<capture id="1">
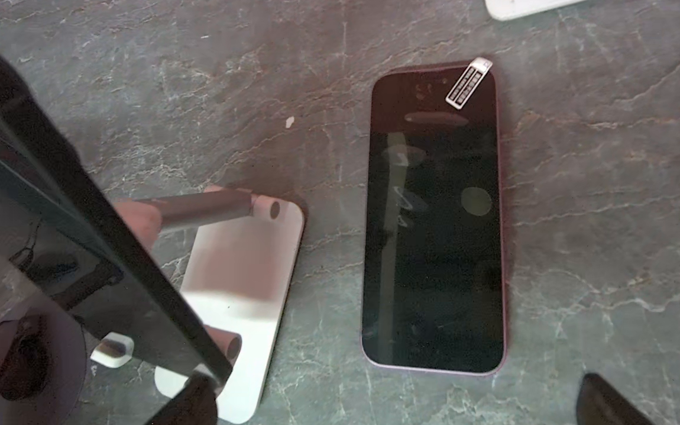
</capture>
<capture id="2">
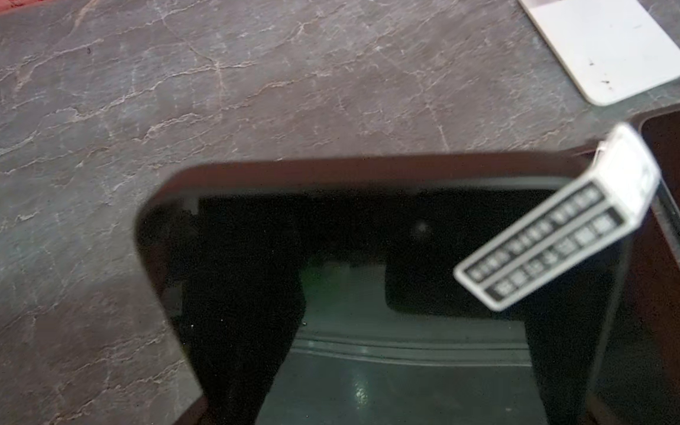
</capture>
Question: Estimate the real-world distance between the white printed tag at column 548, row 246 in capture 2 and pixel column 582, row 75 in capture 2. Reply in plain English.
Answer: About 23.1 cm apart.

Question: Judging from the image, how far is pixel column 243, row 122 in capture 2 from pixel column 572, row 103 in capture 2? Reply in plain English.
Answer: Looks like 21.7 cm.

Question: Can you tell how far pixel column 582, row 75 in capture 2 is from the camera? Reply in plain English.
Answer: Its depth is about 22.6 cm.

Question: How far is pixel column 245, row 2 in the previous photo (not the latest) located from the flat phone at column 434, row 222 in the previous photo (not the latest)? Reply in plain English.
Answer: Just about 20.2 cm.

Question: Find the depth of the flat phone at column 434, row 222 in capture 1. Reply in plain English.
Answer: Maybe 20.3 cm.

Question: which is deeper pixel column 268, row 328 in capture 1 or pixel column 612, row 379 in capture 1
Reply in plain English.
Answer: Pixel column 268, row 328 in capture 1 is further away.

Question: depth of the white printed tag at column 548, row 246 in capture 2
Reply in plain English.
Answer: About 4.9 cm.

